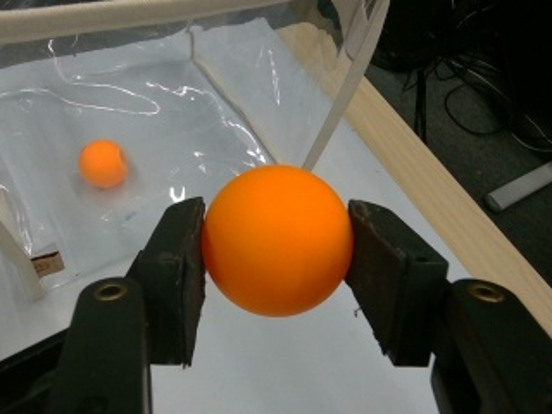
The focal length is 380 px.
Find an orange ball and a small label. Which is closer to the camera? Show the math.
Orange ball: pixel (276, 230), depth ~ 8.4 cm
Small label: pixel (47, 263), depth ~ 24.7 cm
Compare the depths: 8.4 < 24.7
Closer to the camera: orange ball
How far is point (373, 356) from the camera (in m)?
0.305
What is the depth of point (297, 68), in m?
0.458
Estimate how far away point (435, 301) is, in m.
0.072
